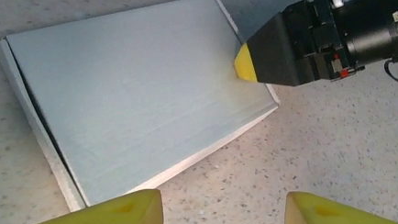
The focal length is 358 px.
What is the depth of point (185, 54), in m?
0.307
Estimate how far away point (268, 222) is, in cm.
31.0
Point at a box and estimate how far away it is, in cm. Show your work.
Location: (137, 89)
Opposite edges: (108, 15), (182, 171)
Size in the image = sqrt((182 - 108)**2 + (171 - 15)**2) = 173 px
Physical size ~ 13.6 cm
Distance from the camera = focal length * physical size / size in the image = 358 * 13.6 / 173 = 28.1 cm
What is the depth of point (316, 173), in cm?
36.2
